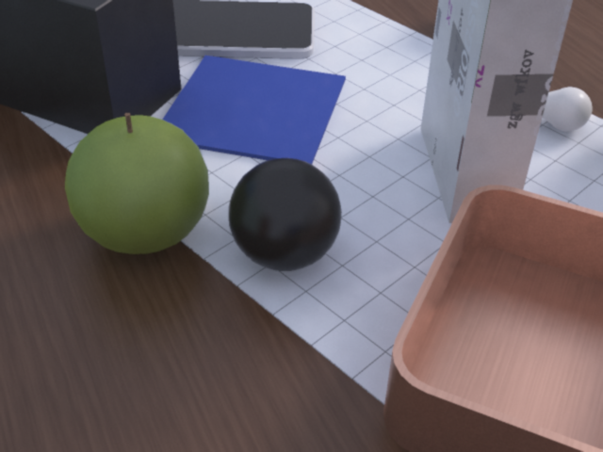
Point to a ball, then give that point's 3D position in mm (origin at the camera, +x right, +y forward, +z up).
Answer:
(285, 214), at (-8, 375, 5)

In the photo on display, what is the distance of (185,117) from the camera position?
1.671ft

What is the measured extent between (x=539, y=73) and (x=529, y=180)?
105mm

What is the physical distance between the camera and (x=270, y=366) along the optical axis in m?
0.37

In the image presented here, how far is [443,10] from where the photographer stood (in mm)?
440

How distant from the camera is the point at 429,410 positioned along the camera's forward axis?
1.028 feet

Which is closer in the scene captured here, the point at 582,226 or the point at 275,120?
the point at 582,226

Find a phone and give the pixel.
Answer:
[244, 29]

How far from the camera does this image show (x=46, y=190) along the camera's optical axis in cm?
46.0

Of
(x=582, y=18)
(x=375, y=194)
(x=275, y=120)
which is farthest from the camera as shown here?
(x=582, y=18)

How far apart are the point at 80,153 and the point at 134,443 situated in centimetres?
14.2

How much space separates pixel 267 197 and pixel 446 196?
0.390 ft

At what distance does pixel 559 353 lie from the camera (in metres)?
0.37

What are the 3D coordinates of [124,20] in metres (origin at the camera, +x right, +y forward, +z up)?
(-0.100, 0.457, 0.117)

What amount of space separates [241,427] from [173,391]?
0.04 meters

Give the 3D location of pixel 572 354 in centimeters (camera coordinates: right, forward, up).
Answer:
(12.5, 37.3, -6.0)

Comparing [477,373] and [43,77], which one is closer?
[477,373]

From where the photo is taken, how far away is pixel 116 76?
18.37 inches

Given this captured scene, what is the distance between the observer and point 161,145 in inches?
15.22
